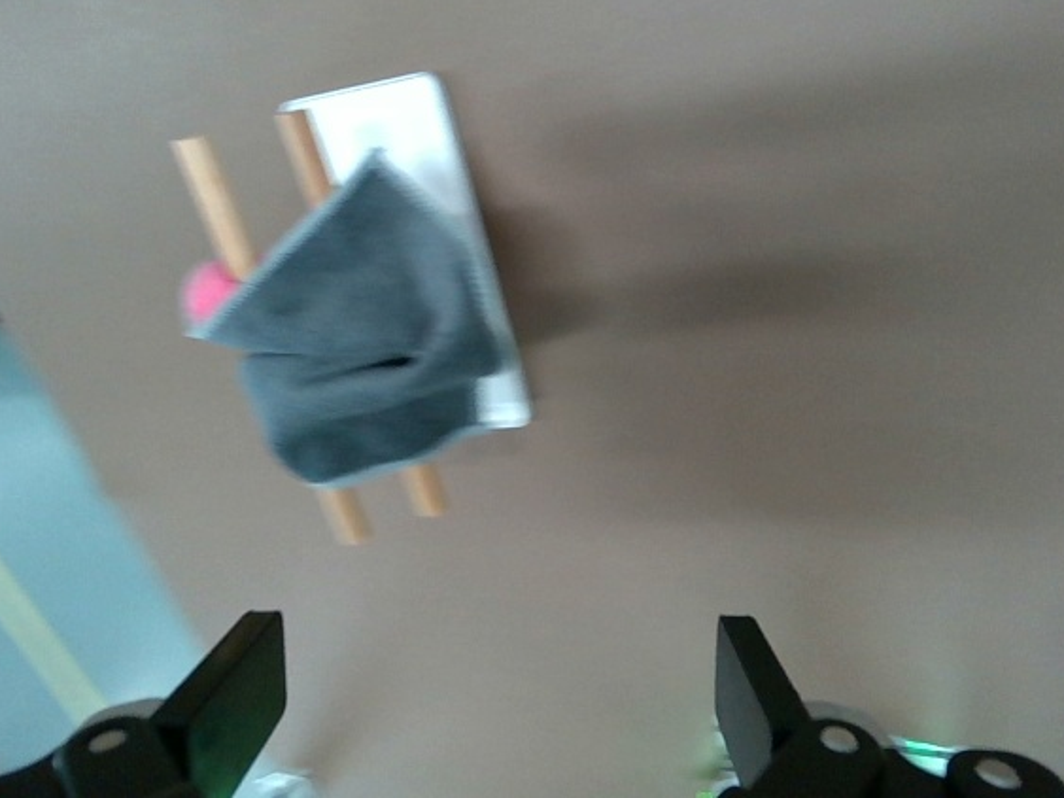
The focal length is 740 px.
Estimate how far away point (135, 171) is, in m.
0.504
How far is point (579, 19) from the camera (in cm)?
37.5
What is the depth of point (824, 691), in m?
0.549
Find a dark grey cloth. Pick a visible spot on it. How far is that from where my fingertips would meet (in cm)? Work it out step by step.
Where the fingertips would meet: at (504, 629), depth ≈ 16.4 cm
Dark grey cloth: at (365, 335), depth ≈ 35.4 cm
Ahead = object depth - fingertip depth = 35.4 - 16.4 = 19.0 cm
Right of the fingertips ≈ -7.9 cm
Down from the fingertips ≈ -7.0 cm
Distance = √(ahead² + right² + down²) = √(19.0² + (-7.9)² + (-7.0)²) = 21.7 cm
